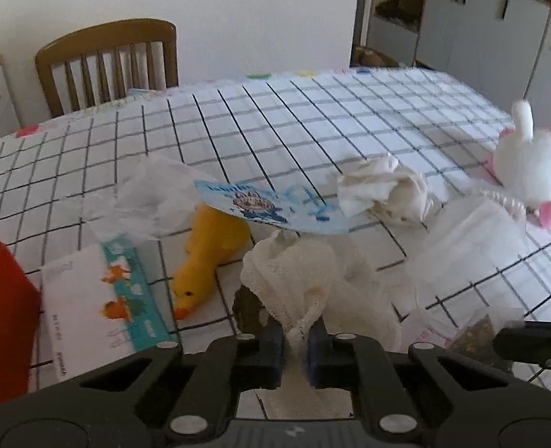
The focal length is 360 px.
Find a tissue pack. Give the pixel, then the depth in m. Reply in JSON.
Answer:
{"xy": [98, 303], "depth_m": 0.220}

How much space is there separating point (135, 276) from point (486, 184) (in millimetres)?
375

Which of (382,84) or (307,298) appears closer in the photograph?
(307,298)

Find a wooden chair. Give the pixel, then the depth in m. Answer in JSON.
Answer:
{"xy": [107, 60], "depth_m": 0.928}

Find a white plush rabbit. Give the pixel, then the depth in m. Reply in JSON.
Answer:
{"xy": [536, 172], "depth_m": 0.295}

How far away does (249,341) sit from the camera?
108mm

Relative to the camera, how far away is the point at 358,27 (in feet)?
8.940

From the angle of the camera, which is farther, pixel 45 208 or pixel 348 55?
pixel 348 55

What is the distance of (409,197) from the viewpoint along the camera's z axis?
0.949 feet

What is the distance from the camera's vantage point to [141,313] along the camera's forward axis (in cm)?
21.7

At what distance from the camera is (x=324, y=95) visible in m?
0.498

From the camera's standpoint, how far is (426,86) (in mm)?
560

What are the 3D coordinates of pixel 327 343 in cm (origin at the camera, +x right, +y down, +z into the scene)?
(1.6, 3.7, 10.6)

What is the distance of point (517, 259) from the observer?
0.914ft

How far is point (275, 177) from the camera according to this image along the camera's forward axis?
1.167 feet

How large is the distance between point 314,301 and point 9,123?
1121 millimetres

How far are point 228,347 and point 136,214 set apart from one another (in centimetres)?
24.0

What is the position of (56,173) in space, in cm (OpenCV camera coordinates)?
(-25.8, -6.0, 36.1)

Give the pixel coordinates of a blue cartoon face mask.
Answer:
[269, 208]

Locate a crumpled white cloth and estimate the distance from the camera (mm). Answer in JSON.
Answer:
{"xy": [386, 191], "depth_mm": 307}

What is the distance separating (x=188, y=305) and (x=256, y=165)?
18.2 centimetres

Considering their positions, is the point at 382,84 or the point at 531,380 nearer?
the point at 531,380

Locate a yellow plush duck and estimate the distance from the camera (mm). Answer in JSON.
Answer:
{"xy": [207, 258], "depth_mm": 254}
